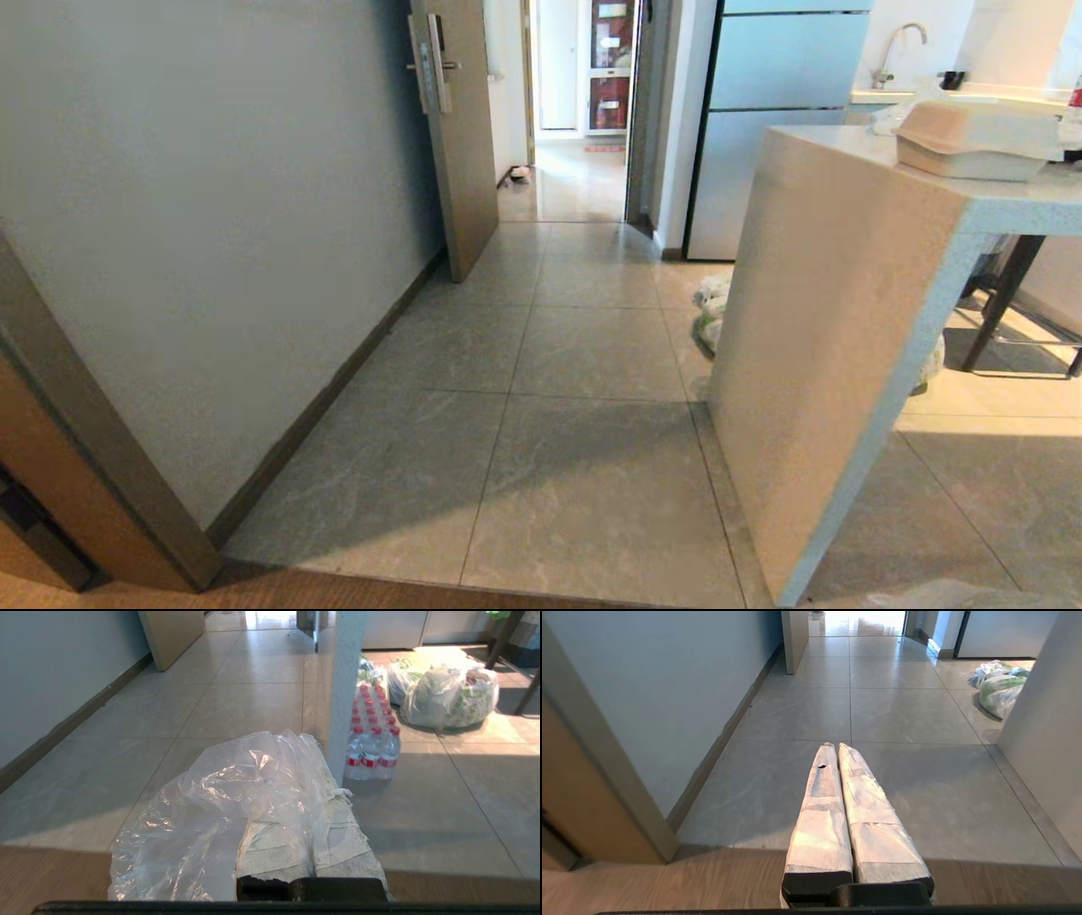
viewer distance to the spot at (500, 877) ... 0.7 m.
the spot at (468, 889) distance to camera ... 0.7 m.
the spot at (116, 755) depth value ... 1.3 m.
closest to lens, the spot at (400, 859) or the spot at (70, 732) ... The spot at (400, 859).
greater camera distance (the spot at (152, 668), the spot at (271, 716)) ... The spot at (152, 668).
